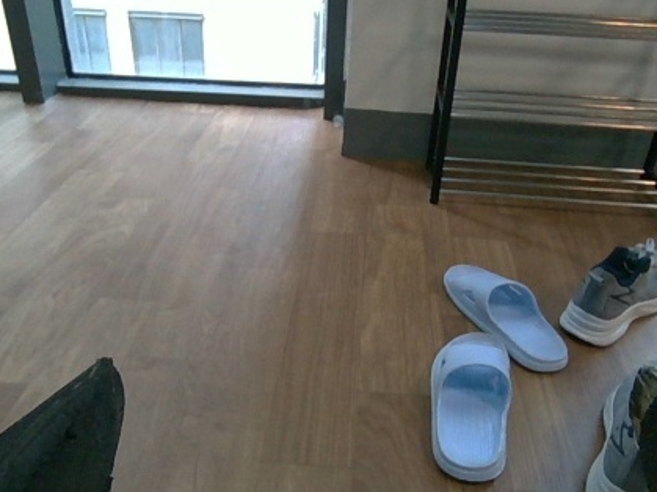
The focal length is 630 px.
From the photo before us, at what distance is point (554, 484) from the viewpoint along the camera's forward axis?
709 mm

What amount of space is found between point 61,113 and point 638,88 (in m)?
1.514

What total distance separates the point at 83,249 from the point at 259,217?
1.098 feet

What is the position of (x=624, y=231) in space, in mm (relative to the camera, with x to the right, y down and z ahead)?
(555, -28, 1181)

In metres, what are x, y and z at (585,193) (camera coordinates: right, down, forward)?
(0.540, -0.110, 1.326)

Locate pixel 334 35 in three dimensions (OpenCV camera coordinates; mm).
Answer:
(15, -523, 1555)

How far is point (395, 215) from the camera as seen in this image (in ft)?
4.076

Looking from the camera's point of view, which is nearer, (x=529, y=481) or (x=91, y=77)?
(x=529, y=481)

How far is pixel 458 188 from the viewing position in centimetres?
133.6

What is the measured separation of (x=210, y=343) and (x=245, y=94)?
3.571ft

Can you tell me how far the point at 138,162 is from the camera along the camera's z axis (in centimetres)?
148.4

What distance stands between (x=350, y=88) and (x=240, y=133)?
0.374 m

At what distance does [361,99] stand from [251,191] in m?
0.330

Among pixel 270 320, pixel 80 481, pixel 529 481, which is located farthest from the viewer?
pixel 270 320

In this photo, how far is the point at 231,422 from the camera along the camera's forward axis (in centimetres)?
77.3

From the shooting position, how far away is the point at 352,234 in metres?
1.175

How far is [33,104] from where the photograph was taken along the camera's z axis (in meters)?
1.887

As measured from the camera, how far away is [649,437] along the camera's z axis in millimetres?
97

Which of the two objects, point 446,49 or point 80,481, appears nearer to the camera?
point 80,481

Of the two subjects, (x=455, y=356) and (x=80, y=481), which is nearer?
(x=80, y=481)

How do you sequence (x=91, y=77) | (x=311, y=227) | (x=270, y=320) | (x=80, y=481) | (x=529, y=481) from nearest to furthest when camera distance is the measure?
(x=80, y=481) < (x=529, y=481) < (x=270, y=320) < (x=311, y=227) < (x=91, y=77)

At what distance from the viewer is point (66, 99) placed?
1.927 m

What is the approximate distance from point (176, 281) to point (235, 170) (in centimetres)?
46.7
